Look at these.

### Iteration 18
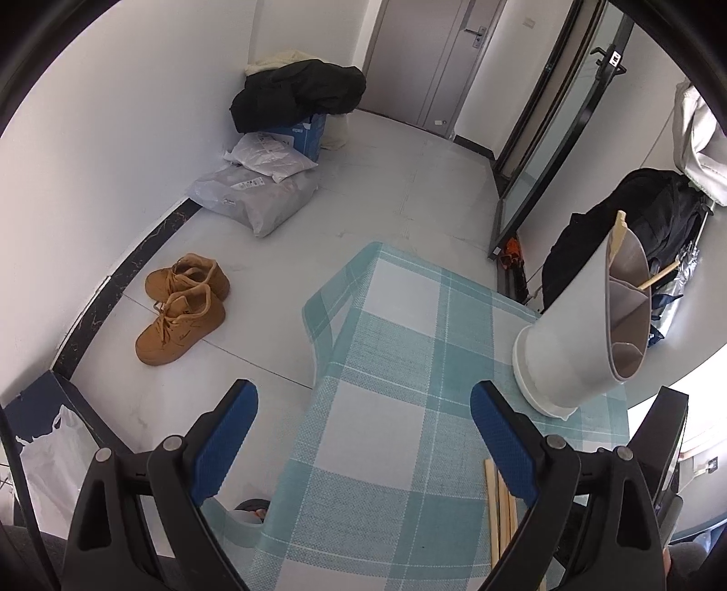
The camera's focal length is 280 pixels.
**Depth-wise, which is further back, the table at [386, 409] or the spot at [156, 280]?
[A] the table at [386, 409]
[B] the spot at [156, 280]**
[B] the spot at [156, 280]

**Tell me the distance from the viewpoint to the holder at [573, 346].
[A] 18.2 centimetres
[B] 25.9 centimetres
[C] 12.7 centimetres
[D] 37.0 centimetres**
[A] 18.2 centimetres

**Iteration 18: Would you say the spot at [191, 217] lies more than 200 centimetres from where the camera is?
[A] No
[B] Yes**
[A] No


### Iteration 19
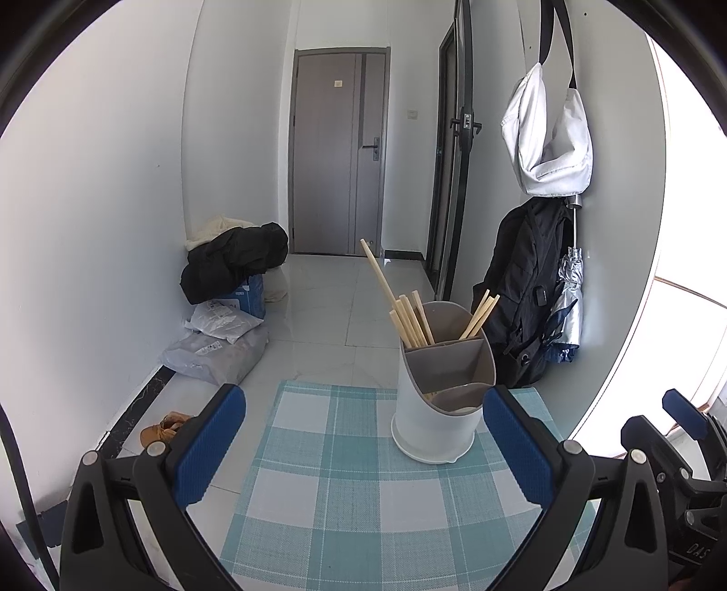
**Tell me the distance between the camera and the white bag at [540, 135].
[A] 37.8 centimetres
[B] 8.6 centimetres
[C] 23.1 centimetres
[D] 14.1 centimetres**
[A] 37.8 centimetres

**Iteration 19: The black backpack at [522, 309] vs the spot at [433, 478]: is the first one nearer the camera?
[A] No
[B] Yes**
[A] No

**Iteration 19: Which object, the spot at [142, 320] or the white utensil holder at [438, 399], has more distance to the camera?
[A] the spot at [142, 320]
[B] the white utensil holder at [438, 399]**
[A] the spot at [142, 320]

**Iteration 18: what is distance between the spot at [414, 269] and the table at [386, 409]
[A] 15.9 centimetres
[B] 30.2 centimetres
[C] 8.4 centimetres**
[A] 15.9 centimetres

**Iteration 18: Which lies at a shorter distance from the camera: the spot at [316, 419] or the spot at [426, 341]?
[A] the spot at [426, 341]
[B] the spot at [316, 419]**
[B] the spot at [316, 419]

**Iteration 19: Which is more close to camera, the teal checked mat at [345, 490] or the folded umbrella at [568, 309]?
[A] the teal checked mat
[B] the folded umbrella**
[A] the teal checked mat

